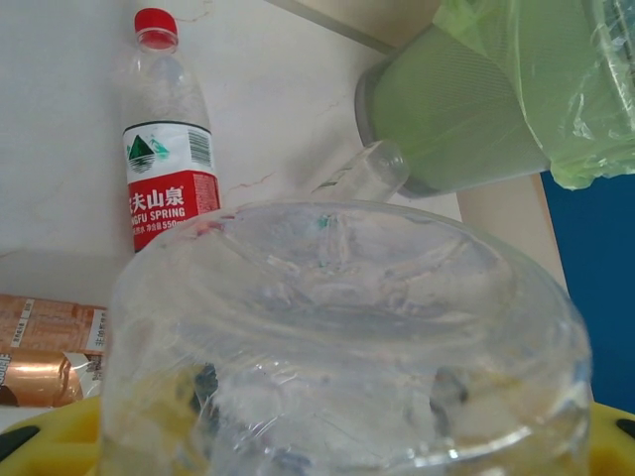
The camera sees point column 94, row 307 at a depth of 23.2 cm.
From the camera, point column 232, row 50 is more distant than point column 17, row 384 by 21.0 cm.
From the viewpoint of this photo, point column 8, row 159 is 25.7 cm away.
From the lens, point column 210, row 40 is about 38.9 cm away.
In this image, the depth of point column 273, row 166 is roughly 41.4 cm.
